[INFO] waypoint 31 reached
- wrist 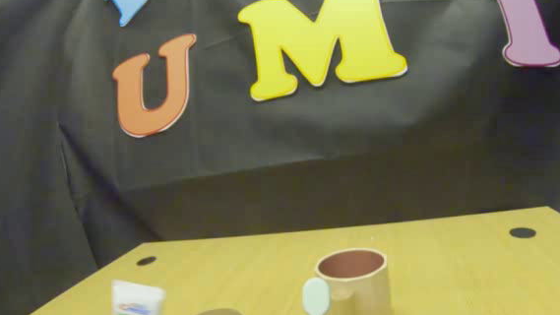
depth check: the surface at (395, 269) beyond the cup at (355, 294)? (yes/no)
Yes.

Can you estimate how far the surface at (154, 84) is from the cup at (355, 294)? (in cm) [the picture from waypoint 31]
Approximately 77.2 centimeters.

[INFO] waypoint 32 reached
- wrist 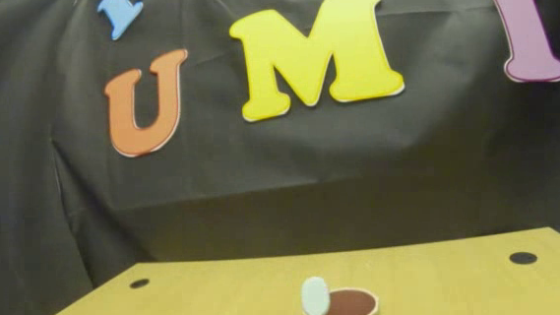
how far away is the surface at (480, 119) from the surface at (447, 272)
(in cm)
My estimate is 33.8 centimeters.

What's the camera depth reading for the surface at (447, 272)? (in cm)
Roughly 44.3 centimeters.

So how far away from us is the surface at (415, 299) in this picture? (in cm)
About 39.0 centimeters.

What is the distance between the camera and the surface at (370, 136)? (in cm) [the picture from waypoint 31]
It's 62.3 centimeters away.

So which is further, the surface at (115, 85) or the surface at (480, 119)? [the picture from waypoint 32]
The surface at (115, 85), I'd say.

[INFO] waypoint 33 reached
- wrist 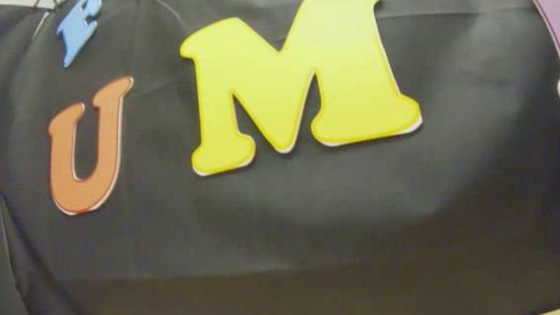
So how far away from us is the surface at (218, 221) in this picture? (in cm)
About 45.0 centimeters from the camera.

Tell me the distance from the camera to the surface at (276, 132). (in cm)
Its depth is about 44.1 centimeters.

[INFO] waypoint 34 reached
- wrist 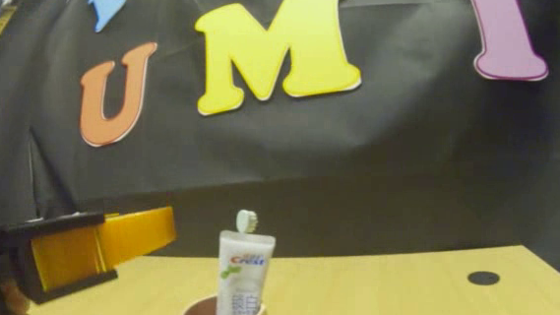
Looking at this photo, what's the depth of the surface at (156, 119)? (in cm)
Somewhere near 69.7 centimeters.

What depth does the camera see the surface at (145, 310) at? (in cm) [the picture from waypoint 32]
That's 51.6 centimeters.

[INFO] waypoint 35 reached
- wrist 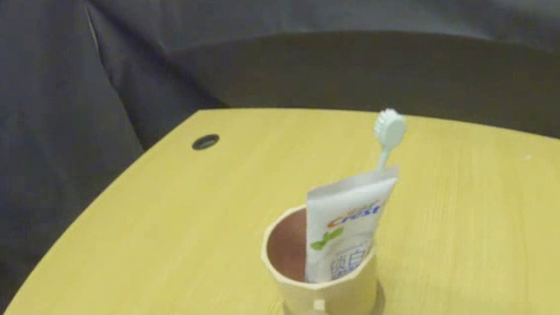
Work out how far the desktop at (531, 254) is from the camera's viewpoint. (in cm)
I'd estimate 20.6 centimeters.

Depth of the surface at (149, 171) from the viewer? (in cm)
Around 53.0 centimeters.

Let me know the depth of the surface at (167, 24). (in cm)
Around 51.8 centimeters.

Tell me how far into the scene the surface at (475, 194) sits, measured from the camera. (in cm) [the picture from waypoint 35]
It's 29.0 centimeters away.

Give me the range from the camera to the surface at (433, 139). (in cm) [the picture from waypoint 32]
Close to 55.1 centimeters.

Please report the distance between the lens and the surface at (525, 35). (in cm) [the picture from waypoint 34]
Roughly 41.2 centimeters from the viewpoint.

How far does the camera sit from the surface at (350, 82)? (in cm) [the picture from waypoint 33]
Close to 41.3 centimeters.

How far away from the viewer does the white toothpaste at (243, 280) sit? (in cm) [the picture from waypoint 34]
About 23.3 centimeters.

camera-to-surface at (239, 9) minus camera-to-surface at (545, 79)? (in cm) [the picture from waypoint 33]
The surface at (239, 9) sits 19.9 centimeters further back.

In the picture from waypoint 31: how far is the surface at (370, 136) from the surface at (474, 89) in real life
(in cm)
About 24.6 centimeters apart.

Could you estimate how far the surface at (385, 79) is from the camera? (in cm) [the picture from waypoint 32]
Roughly 57.7 centimeters from the viewpoint.

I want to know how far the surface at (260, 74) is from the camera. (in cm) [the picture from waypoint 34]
Around 61.5 centimeters.

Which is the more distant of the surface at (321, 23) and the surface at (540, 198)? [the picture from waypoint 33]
The surface at (321, 23), by depth.

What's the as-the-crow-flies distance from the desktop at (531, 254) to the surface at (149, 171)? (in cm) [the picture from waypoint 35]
My estimate is 56.9 centimeters.

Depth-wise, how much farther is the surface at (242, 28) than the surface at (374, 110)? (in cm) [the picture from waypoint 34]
My estimate is 10.2 centimeters.

